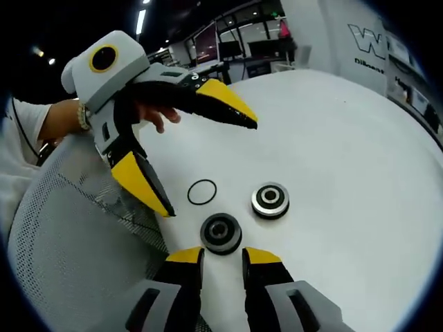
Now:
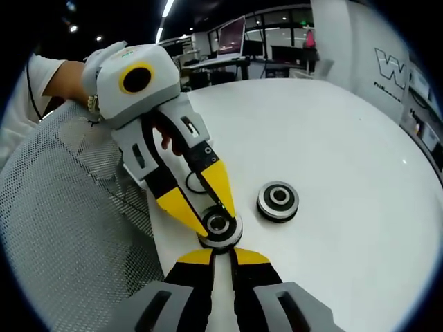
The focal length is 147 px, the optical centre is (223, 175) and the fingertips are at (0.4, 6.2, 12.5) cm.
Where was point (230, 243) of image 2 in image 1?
[233, 245]
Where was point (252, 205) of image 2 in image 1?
[248, 208]
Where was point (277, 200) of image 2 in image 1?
[268, 200]
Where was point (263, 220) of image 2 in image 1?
[259, 219]
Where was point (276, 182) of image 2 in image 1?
[266, 183]
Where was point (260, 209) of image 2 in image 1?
[255, 211]
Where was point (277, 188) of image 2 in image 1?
[267, 189]
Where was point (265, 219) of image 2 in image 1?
[260, 218]
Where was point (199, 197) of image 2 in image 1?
[199, 208]
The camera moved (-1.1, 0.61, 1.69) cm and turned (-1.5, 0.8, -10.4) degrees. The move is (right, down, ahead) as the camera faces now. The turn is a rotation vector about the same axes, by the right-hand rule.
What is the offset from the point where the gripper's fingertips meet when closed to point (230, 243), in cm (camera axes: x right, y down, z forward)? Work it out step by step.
Same point in image 1: (233, 245)
Lens distortion: too large to triangulate
Depth ~ 11.1 cm
Right of the camera ~ 0.6 cm
Down from the camera ~ 5.5 cm
Offset = (right, down, depth) - fingertips = (0.6, 5.5, 11.1) - (0.4, 6.2, 12.5) = (0.2, -0.7, -1.4) cm
If I closed now, would that point be between the fingertips? yes
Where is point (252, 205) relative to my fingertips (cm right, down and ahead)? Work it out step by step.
Same point in image 1: (248, 208)
Lens distortion: small
Without the rotation = (248, 208) rotated by (1.5, -0.8, 10.4) degrees = (240, 208)
Disparity in x = 240 - 252 = -12 px
Pixels from centre = 240 - 223 = 17 px
Depth = (focal length * move right - pixels from centre * move ahead) / disparity = (147 * (-1.1) - 17 * 1.69) / (-12) = (-161.7 - 28.73) / (-12) = -190.43 / (-12) = 15.9 cm
Right of the camera = (x - centre x) * depth / focal length = (252 - 223) * 15.9 / 147 = 3.1 cm
Down from the camera = (y - centre y) * depth / focal length = (205 - 175) * 15.9 / 147 = 3.2 cm
Offset = (right, down, depth) - fingertips = (3.1, 3.2, 15.9) - (0.4, 6.2, 12.5) = (2.7, -3.0, 3.4) cm
If I closed now, would that point be between the fingertips? no
